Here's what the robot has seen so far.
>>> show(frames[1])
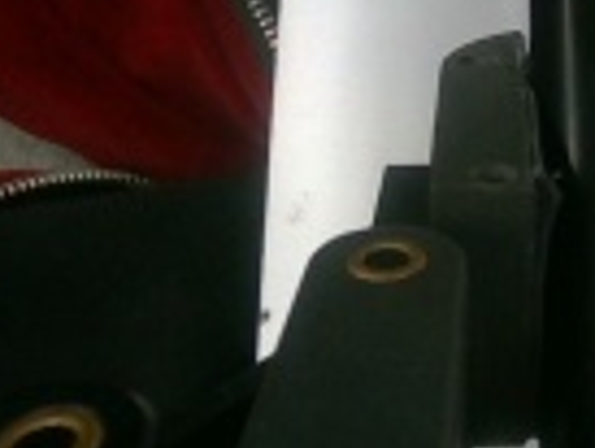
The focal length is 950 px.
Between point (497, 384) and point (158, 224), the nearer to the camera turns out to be point (497, 384).
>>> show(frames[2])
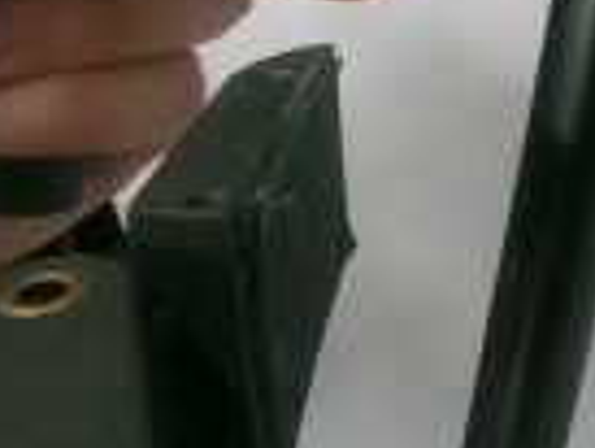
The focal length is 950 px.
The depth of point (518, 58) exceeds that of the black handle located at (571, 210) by 174mm.
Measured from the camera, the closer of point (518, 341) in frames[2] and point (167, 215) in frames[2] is point (167, 215) in frames[2].
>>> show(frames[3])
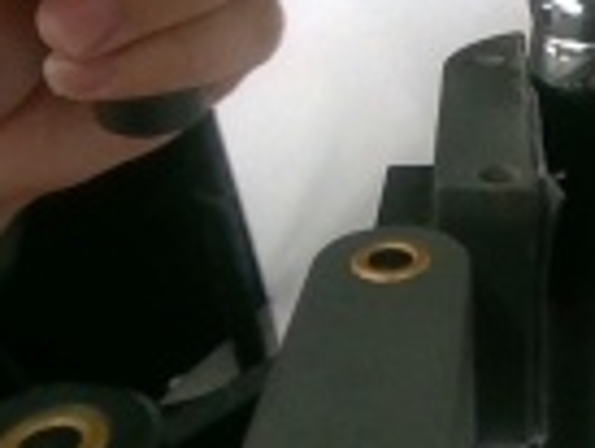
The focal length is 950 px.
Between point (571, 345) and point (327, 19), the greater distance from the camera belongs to point (327, 19).
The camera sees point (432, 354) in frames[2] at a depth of 238mm.
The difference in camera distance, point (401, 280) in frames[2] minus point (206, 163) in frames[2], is 174mm.
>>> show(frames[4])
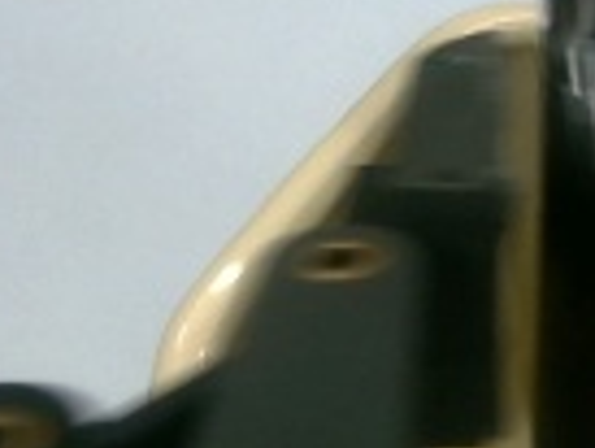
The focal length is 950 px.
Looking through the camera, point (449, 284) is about 81mm away.
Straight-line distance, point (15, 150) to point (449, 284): 282mm.
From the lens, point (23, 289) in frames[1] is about 194mm away.
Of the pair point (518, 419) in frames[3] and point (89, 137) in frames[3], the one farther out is point (89, 137) in frames[3].
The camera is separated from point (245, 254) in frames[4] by 118mm.
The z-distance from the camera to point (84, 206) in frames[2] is 182mm.
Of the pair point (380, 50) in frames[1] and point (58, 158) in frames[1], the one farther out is point (58, 158) in frames[1].
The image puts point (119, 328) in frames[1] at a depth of 196mm.
